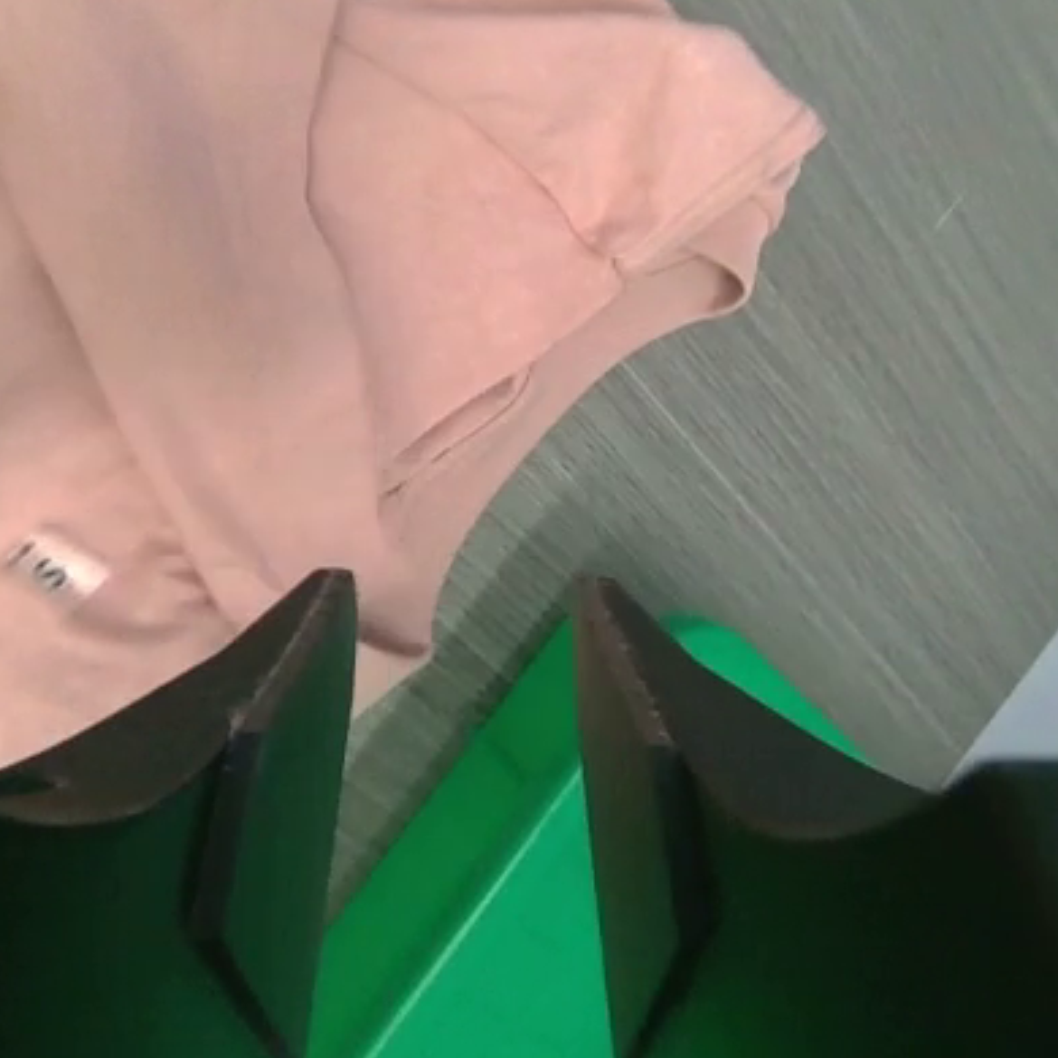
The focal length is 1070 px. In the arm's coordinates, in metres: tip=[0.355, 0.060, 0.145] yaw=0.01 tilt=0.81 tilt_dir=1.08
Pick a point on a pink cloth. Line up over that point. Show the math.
Pink cloth: at (286, 150)
Spot straight below the gripper: (235, 452)
Gap right in the image ≈ 0.015 m
Gap up in the image ≈ 0.073 m
Image right, in the arm's axes = (cos(yaw), sin(yaw)) = (cos(0.01), sin(0.01)) = (1.000, 0.010)
Image up, in the arm's axes = (-sin(yaw), cos(yaw)) = (-0.010, 1.000)
Move = gap right · image right + gap up · image up = 0.015 · (1.000, 0.010) + 0.073 · (-0.010, 1.000) = (0.014, 0.073) m
Target = tip + move = (0.355, 0.060) + (0.014, 0.073) = (0.369, 0.133) m
Length of the move = √(0.014² + 0.073²) = 0.074 m
Lined up before moving (within 0.02 m)? 0.074 ≥ 0.02, so no
